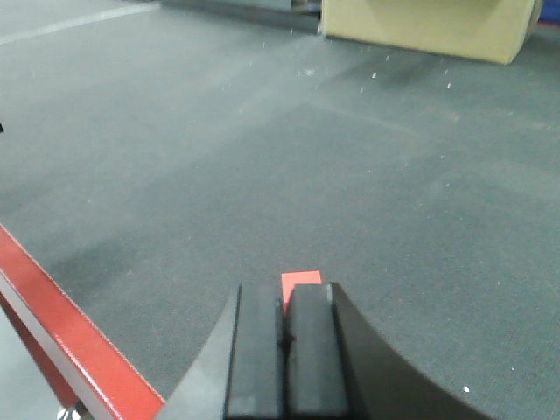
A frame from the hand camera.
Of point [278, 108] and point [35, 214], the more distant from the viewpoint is point [278, 108].
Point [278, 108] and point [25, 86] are 564 mm apart.
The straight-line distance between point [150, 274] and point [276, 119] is 383 mm.
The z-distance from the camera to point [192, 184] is 585 mm.
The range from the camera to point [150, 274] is 448 mm.
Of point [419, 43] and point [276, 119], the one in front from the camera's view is point [276, 119].
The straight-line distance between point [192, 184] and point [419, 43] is 659 mm.
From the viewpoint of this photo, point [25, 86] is 930 mm away.
